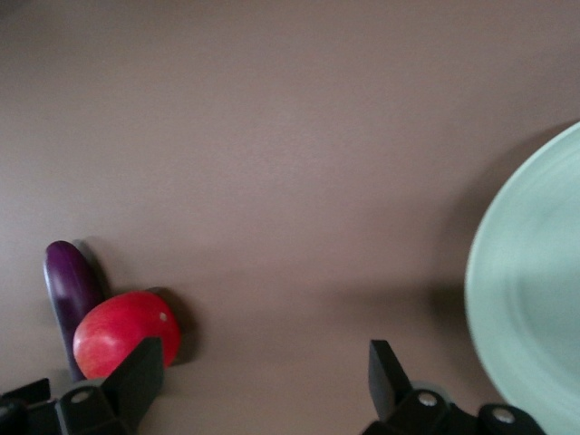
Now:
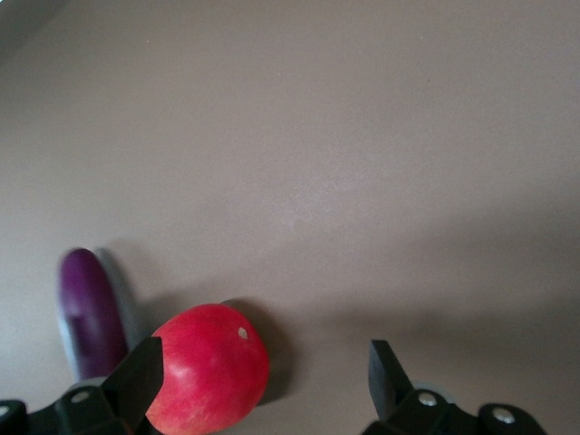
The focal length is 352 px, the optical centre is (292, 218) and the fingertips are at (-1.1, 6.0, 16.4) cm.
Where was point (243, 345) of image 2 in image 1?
[162, 325]
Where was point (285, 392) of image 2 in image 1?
[190, 359]
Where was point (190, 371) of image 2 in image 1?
[121, 341]
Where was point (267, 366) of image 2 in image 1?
[179, 340]
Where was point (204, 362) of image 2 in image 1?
[131, 336]
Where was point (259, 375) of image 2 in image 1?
[171, 346]
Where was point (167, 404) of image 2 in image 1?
[101, 363]
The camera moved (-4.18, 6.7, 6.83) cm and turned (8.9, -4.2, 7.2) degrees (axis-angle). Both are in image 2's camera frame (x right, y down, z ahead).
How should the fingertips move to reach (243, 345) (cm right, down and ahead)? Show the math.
Same point in image 1: (162, 325)
Lens distortion: small
Without the rotation = (162, 325) rotated by (-8.9, 4.2, -7.2) degrees = (202, 400)
Shift in y = 400 - 345 = 55 px
Pixels from centre = 400 - 218 = 182 px
Depth = (focal length * move down - pixels from centre * move ahead) / shift = (352 * 6.7 - 182 * 6.83) / 55 = (2358.4 - 1243.06) / 55 = 1115.34 / 55 = 20.3 cm
Right of the camera = (x - centre x) * depth / focal length = (243 - 292) * 20.3 / 352 = -2.8 cm
Down from the camera = (y - centre y) * depth / focal length = (345 - 218) * 20.3 / 352 = 7.3 cm
Offset = (right, down, depth) - fingertips = (-2.8, 7.3, 20.3) - (-1.1, 6.0, 16.4) = (-1.7, 1.3, 3.9) cm
Would the fingertips close on that exact spot? no
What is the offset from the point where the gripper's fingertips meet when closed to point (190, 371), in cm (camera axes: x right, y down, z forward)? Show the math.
Same point in image 1: (121, 341)
Lens distortion: small
Without the rotation = (121, 341) rotated by (-8.9, 4.2, -7.2) degrees = (161, 422)
Shift in y = 422 - 371 = 51 px
Pixels from centre = 422 - 218 = 204 px
Depth = (focal length * move down - pixels from centre * move ahead) / shift = (352 * 6.7 - 204 * 6.83) / 51 = (2358.4 - 1393.32) / 51 = 965.08 / 51 = 18.9 cm
Right of the camera = (x - centre x) * depth / focal length = (190 - 292) * 18.9 / 352 = -5.5 cm
Down from the camera = (y - centre y) * depth / focal length = (371 - 218) * 18.9 / 352 = 8.2 cm
Offset = (right, down, depth) - fingertips = (-5.5, 8.2, 18.9) - (-1.1, 6.0, 16.4) = (-4.4, 2.2, 2.5) cm
Would the fingertips close on that exact spot? no
